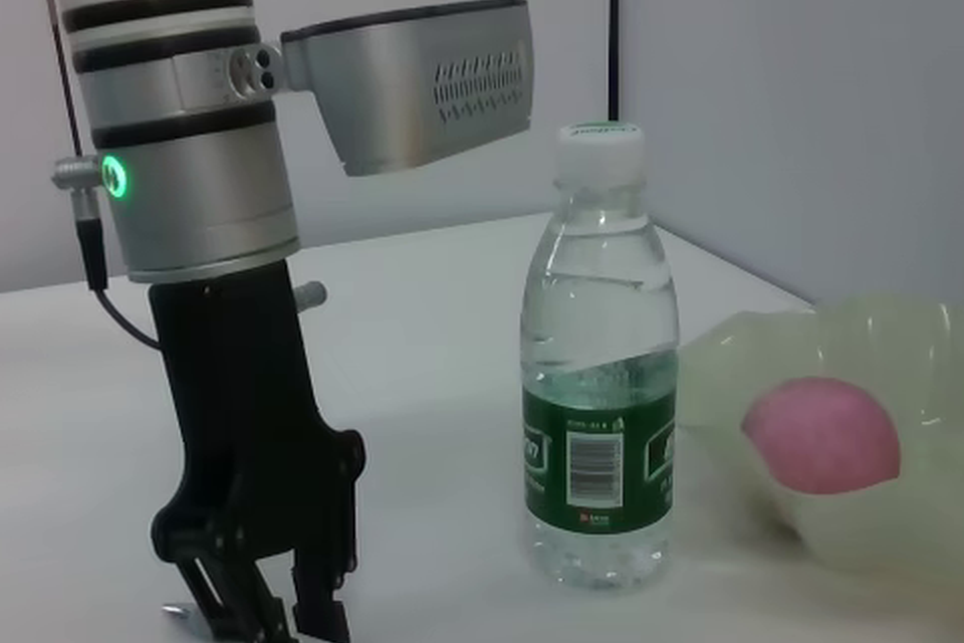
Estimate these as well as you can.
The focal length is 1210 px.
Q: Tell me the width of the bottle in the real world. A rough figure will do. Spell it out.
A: Six centimetres
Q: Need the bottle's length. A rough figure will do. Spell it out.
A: Eighteen centimetres
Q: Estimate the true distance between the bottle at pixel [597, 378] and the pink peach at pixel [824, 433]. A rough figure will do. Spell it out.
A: Eleven centimetres
